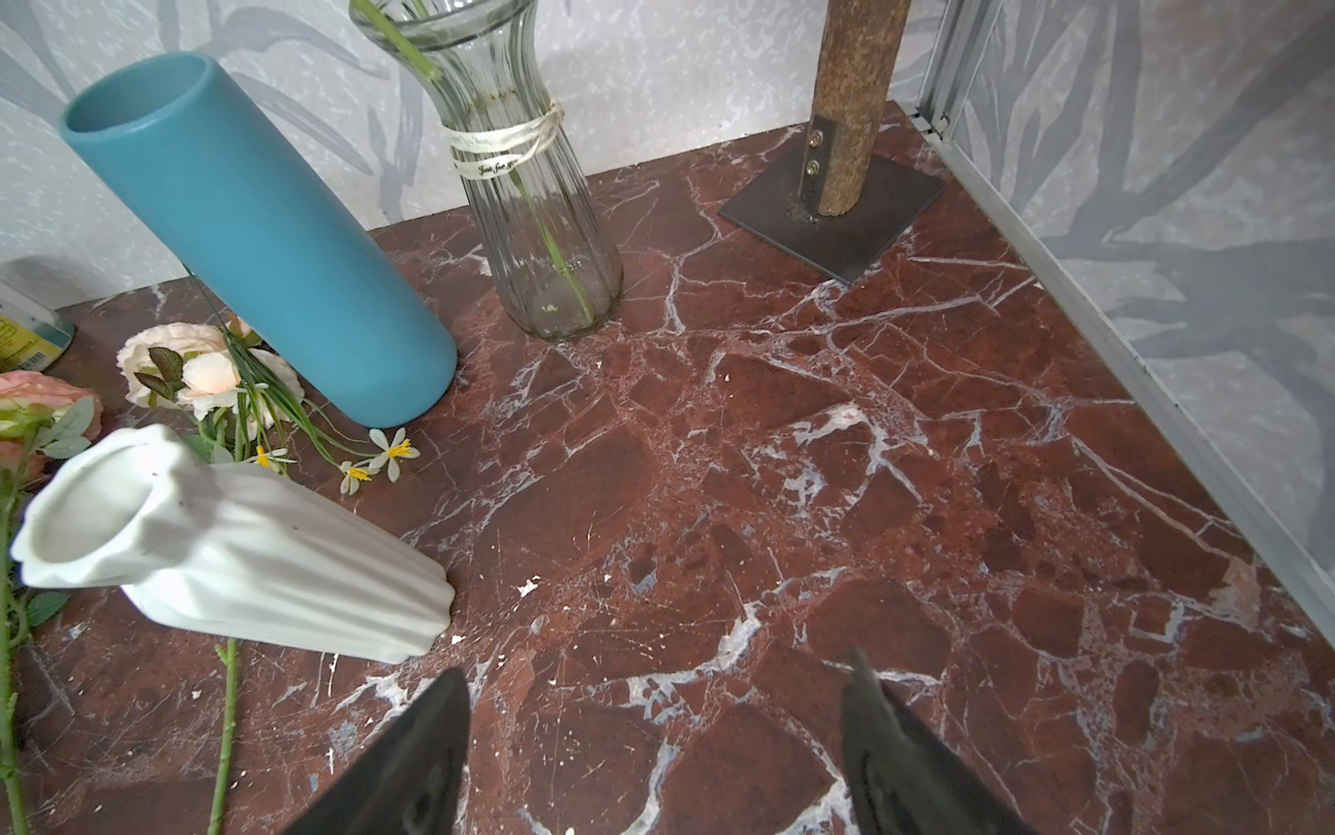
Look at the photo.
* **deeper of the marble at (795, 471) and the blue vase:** The marble
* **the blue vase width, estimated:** 0.081 metres
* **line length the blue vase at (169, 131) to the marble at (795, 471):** 0.359 metres
